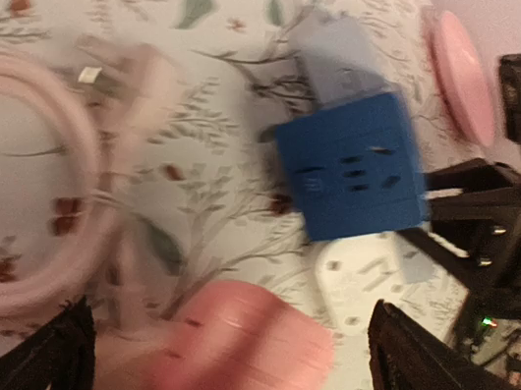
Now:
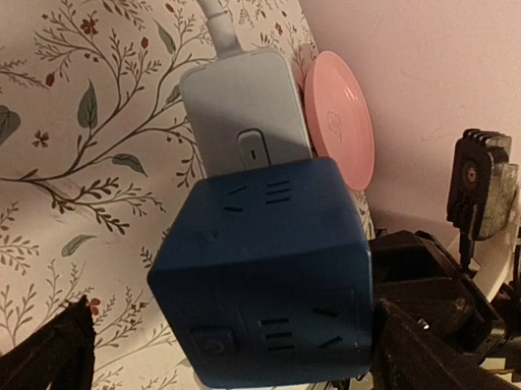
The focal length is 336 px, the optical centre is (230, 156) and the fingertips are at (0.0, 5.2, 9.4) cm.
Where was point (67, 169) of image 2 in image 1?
[260, 58]
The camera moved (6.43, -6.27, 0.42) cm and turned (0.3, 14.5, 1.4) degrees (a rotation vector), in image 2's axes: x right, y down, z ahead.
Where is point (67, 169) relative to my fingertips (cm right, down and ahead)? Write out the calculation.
In image 1: (260, 58)
Lens distortion: noticeable, but triangulation still works here
Corrected for the turn = (260, 58) rotated by (-0.3, -14.5, -1.4) degrees = (172, 59)
Parallax in y = 59 - 169 = -110 px
Pixels from centre = 59 - 156 = -97 px
Depth = (focal length * move down - pixels from centre * move ahead) / parallax = (336 * (-6.27) - (-97) * 0.42) / (-110) = (-2106.72 - (-40.74)) / (-110) = -2065.98 / (-110) = 18.8 cm
Right of the camera: about -10.0 cm
Down from the camera: about 0.8 cm
Offset = (right, down, depth) - fingertips = (-10.0, 0.8, 18.8) - (0.0, 5.2, 9.4) = (-10.0, -4.4, 9.4) cm
Between the fingers? no
